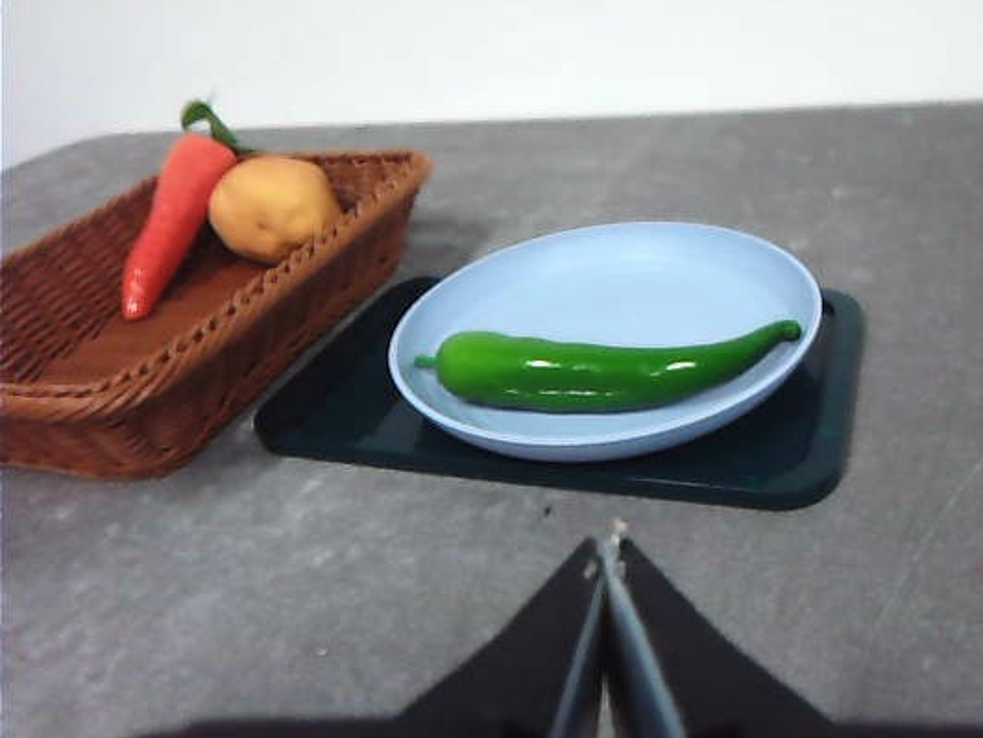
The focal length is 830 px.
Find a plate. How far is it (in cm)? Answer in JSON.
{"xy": [621, 282], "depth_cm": 45.4}
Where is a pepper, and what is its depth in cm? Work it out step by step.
Location: (490, 369)
Edge pixels: (439, 375), (755, 364)
Size in pixels = sqrt((755 - 439)^2 + (375 - 364)^2) = 316 px
Physical size: about 13.8 cm
Depth = focal length * physical size / size in pixels = 830 * 13.8 / 316 = 36.2 cm
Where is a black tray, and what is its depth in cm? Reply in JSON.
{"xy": [778, 457], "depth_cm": 32.6}
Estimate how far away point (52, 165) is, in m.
0.855
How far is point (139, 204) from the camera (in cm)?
51.4
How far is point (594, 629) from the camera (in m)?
0.109
